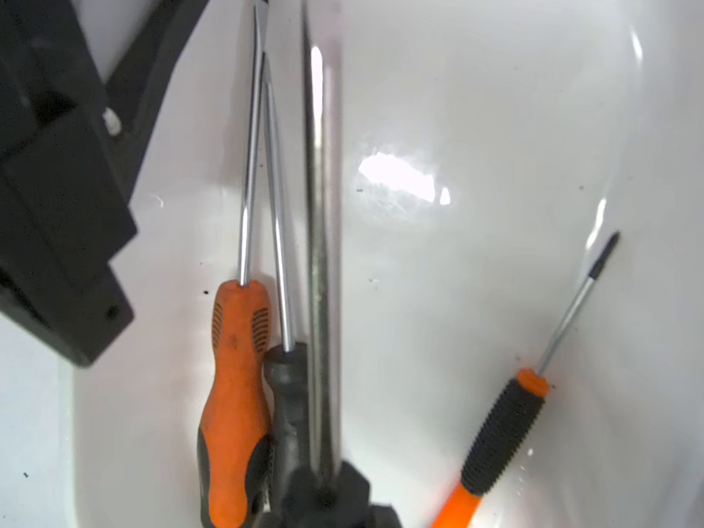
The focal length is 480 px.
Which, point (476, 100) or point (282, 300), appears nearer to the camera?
point (476, 100)

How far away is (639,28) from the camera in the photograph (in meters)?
0.13

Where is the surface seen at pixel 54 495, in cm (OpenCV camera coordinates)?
(-15.5, 11.2, 24.0)

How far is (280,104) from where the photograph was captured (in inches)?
6.62

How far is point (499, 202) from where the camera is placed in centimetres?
16.3

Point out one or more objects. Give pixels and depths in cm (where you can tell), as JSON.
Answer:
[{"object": "fat orange-handled screwdriver", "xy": [235, 408], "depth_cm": 17.9}, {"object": "black-handled long-shafted screwdriver", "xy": [321, 212]}]

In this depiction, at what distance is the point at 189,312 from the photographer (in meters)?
0.18

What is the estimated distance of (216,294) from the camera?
183 millimetres

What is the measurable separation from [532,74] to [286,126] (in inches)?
3.18

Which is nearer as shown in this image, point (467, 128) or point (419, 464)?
point (467, 128)

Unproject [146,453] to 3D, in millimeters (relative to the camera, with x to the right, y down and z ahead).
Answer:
(-80, 68, 181)

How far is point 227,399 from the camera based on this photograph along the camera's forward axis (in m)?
0.18

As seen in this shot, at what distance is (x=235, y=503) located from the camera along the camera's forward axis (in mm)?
183

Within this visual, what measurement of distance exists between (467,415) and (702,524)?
9.5cm

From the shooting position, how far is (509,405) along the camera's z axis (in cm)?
16.8

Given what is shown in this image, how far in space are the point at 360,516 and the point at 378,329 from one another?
0.11 m

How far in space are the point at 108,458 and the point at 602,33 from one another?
202 millimetres
